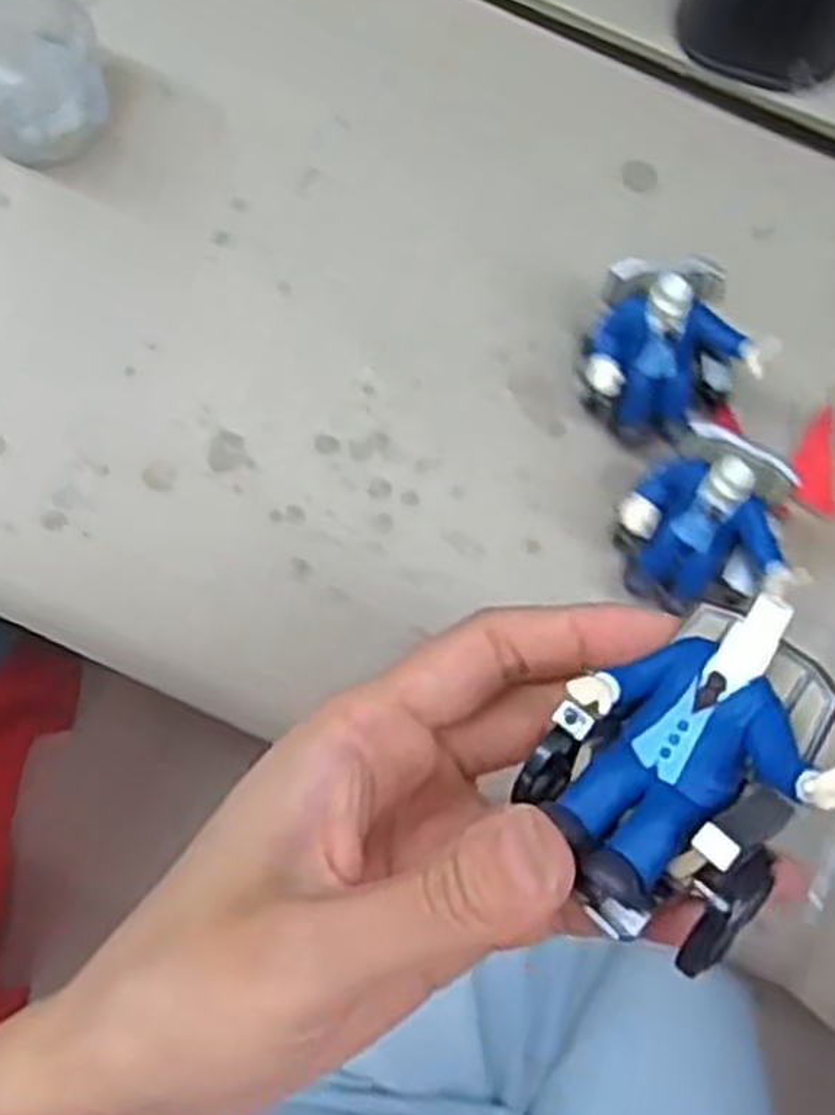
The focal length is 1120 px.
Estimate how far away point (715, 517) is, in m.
0.32
